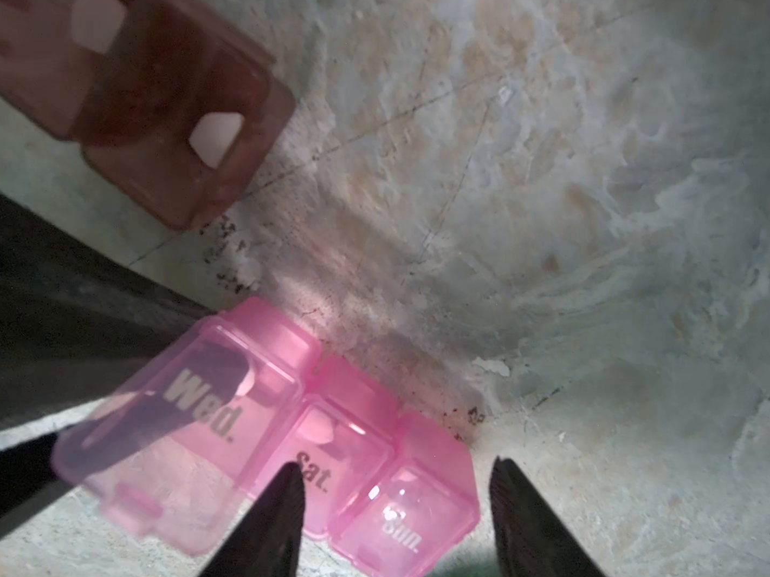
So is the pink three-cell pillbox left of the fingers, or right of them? Left
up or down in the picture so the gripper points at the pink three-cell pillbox Up
